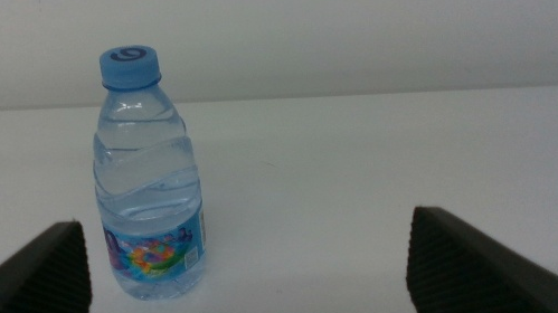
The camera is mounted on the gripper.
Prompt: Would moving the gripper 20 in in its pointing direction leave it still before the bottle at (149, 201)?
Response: No

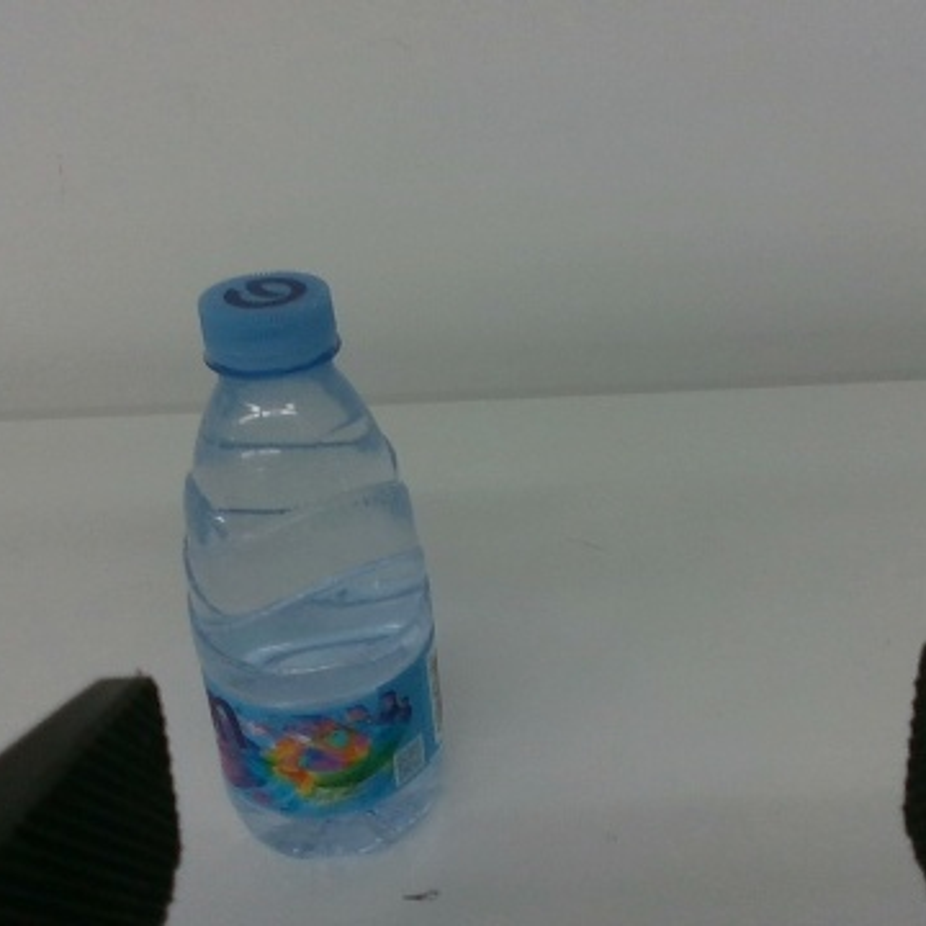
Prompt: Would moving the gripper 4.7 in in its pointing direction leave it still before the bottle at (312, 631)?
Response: Yes

